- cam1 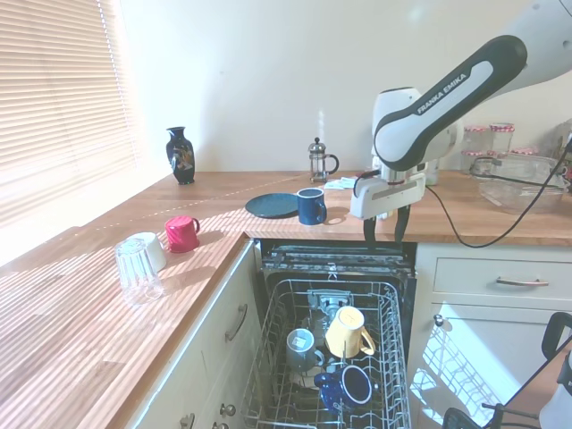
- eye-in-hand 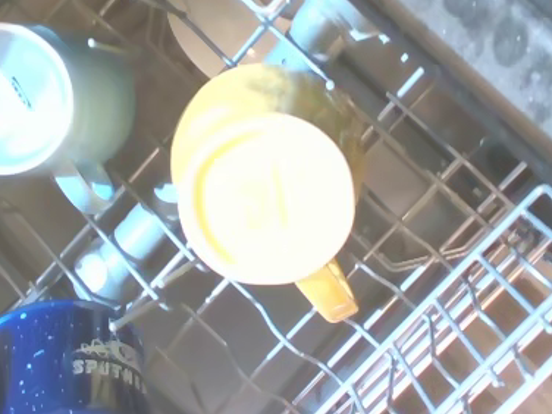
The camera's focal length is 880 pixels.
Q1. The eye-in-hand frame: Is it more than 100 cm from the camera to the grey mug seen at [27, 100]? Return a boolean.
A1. False

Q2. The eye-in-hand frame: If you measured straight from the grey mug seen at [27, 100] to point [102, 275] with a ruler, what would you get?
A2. 13.5 cm.

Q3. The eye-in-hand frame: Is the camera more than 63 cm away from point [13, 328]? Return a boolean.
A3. False

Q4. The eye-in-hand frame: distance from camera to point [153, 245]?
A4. 53.1 cm.

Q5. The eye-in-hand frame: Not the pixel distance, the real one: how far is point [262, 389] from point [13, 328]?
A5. 17.1 cm.

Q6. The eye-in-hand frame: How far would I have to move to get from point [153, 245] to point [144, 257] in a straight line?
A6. 0.9 cm.

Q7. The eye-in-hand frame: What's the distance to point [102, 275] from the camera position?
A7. 53.4 cm.

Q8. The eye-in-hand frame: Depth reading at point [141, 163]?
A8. 54.6 cm.

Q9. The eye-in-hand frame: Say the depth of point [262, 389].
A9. 56.5 cm.

